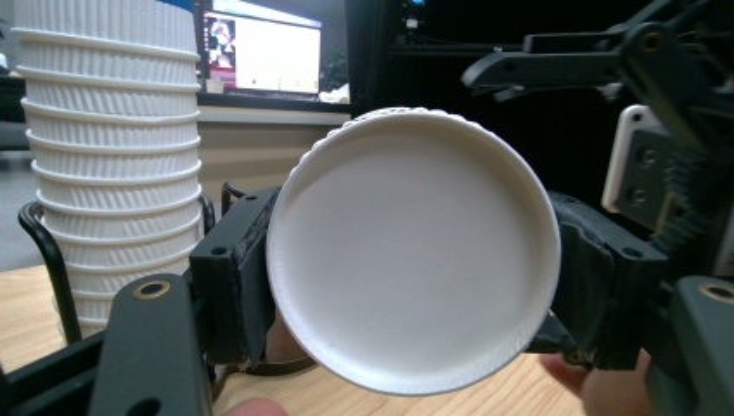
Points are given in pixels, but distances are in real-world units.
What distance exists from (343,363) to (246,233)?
1.44 inches

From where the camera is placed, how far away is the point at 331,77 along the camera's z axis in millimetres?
2203

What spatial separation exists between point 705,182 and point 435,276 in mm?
96

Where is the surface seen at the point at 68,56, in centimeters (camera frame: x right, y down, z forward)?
(-12.8, -6.5, 16.0)

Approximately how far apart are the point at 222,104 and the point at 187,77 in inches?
41.66

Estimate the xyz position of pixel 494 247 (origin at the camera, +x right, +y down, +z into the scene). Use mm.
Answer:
(29, 9, 87)

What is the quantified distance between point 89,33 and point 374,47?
4.492ft

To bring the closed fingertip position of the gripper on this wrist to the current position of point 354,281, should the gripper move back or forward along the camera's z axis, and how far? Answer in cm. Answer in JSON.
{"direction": "back", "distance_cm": 2.5}

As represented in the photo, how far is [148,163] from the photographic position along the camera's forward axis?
184mm

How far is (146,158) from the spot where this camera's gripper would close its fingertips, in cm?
14.0

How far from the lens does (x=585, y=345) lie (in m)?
0.08

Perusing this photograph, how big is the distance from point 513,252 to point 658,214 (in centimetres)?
11.0

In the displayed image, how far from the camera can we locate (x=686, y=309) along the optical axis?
0.06 metres

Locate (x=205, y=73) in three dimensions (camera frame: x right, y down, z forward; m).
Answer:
(-0.777, -0.646, 1.796)

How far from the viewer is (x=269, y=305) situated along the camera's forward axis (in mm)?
90

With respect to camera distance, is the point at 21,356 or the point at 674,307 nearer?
the point at 674,307

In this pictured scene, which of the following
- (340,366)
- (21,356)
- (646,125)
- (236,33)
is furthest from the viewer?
(236,33)

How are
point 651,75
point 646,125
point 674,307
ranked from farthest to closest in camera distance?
point 646,125
point 651,75
point 674,307

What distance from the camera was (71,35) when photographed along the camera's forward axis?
15.6cm

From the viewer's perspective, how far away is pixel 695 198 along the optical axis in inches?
4.65

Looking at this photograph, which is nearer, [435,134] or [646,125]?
[435,134]

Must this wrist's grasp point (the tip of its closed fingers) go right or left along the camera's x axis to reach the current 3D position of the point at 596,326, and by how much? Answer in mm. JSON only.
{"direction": "right", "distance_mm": 37}

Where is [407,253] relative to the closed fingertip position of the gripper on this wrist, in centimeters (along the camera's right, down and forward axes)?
(0.0, 0.3, -2.5)

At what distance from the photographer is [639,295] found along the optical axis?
0.07 m

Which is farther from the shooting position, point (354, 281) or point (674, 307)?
point (354, 281)

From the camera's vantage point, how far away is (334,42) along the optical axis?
2.14 meters
